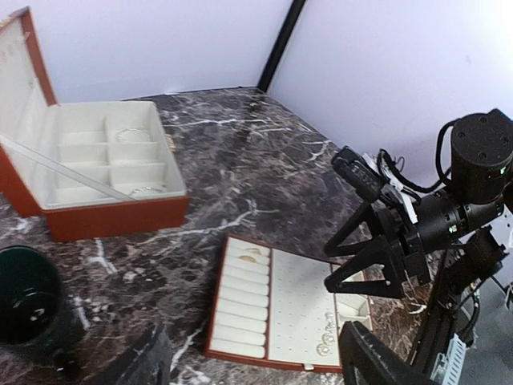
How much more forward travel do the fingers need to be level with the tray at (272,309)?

Approximately 15 centimeters.

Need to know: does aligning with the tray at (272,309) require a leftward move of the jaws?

no

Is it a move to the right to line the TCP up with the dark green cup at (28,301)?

no

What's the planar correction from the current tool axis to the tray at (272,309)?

The alignment correction needed for the tray at (272,309) in the end effector's frame is 2 centimeters to the right and 15 centimeters down.

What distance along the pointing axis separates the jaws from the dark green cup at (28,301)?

Estimated 8 centimeters.

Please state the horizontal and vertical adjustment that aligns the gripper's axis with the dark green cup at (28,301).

The gripper should go 23 centimeters to the left and 9 centimeters down.

